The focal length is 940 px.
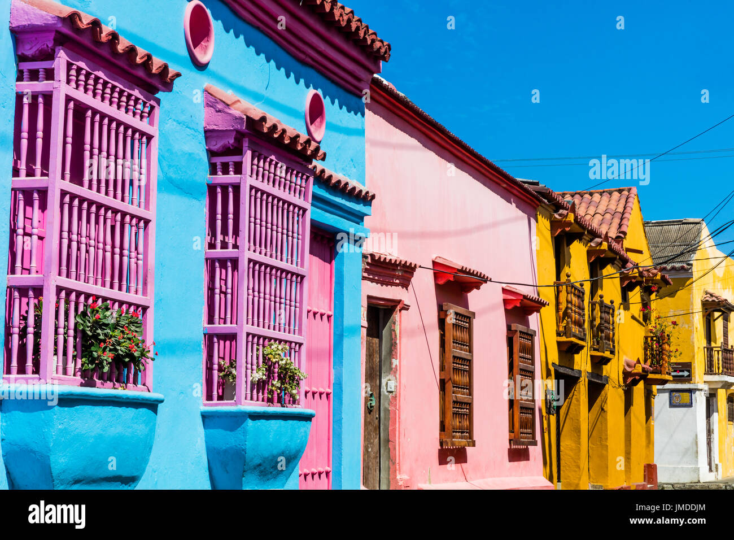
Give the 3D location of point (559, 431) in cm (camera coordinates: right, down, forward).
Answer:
(351, 294, 1720)

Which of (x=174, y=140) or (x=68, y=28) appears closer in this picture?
(x=68, y=28)

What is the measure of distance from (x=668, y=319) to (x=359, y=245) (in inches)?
1011

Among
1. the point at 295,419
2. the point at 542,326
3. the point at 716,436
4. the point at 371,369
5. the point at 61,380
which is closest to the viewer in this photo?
the point at 61,380

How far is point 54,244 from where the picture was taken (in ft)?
15.7

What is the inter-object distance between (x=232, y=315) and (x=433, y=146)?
19.3ft

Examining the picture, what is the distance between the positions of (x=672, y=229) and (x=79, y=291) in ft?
109

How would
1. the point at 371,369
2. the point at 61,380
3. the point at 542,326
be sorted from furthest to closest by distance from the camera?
the point at 542,326, the point at 371,369, the point at 61,380

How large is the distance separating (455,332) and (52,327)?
7.56 metres

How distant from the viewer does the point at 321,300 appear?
28.0 feet

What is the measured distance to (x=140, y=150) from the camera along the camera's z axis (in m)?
5.71

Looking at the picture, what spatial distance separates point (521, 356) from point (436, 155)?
4014 millimetres

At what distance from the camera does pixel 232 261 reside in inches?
256

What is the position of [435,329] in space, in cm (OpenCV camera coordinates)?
(82, 72, 1135)

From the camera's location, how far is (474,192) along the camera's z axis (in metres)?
13.1

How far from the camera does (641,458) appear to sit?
2284 centimetres

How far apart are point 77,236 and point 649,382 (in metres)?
21.4

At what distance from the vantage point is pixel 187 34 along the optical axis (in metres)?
6.38

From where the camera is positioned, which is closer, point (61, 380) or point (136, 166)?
point (61, 380)

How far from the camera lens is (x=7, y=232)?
4.78 meters

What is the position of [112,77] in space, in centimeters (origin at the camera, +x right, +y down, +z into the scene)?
(-145, -110, 538)

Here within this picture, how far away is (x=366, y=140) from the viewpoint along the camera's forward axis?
992 cm

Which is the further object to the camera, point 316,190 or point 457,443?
point 457,443
